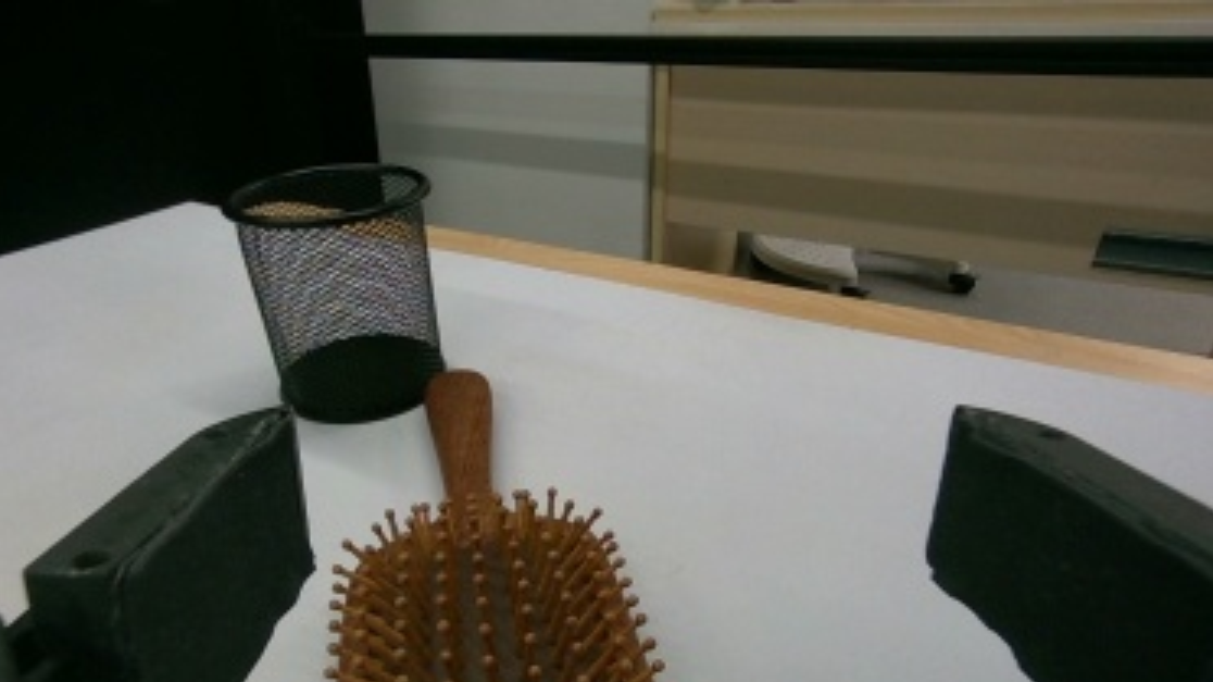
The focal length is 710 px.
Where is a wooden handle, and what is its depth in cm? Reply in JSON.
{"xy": [461, 393], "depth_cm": 31.5}
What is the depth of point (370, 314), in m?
0.310
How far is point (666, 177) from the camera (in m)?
1.530
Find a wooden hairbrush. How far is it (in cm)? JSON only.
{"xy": [464, 575], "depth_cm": 20.3}
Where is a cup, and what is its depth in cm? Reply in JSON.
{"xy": [330, 220], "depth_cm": 28.1}
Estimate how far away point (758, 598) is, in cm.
22.9
